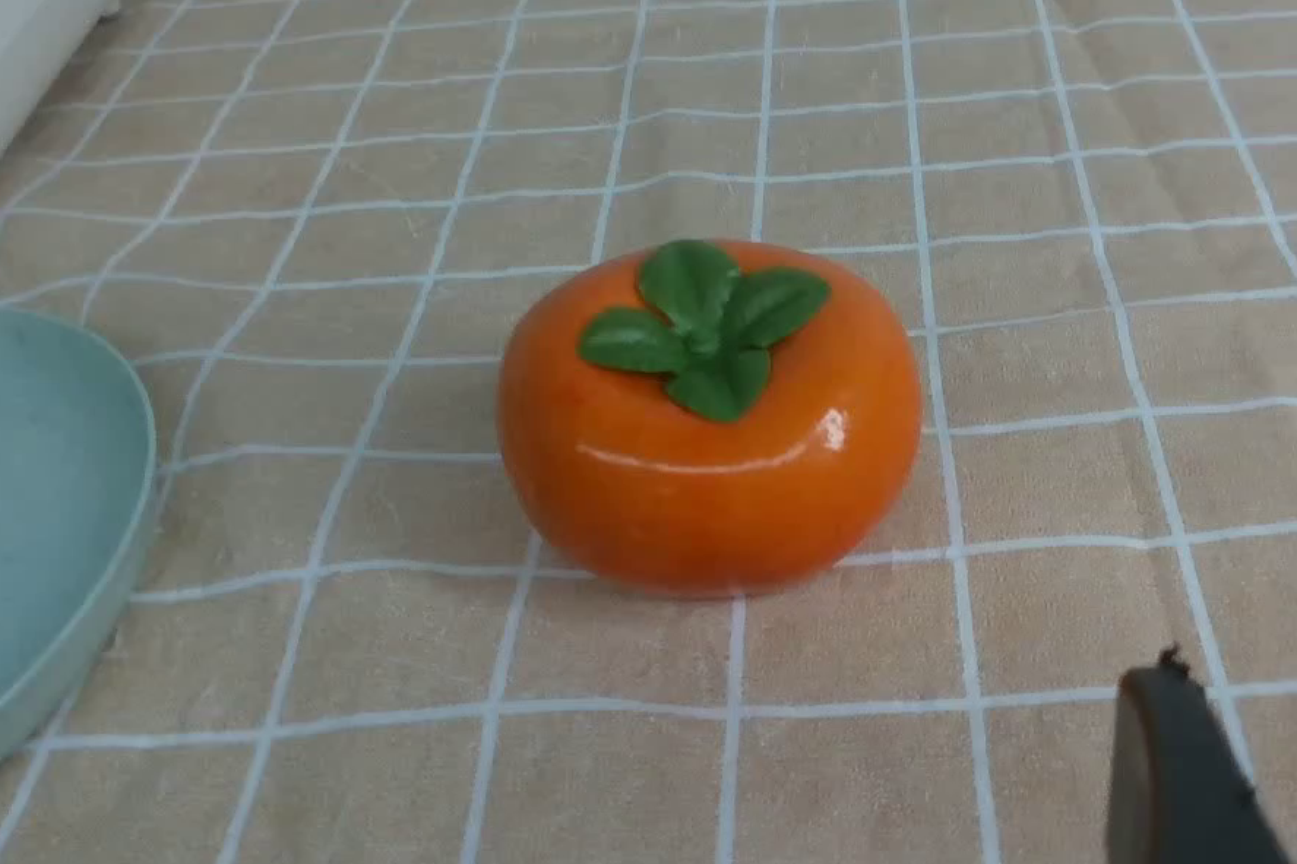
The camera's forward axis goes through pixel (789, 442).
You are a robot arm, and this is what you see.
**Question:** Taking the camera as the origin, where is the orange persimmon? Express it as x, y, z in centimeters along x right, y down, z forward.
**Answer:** (-1.4, -0.6, 24.6)

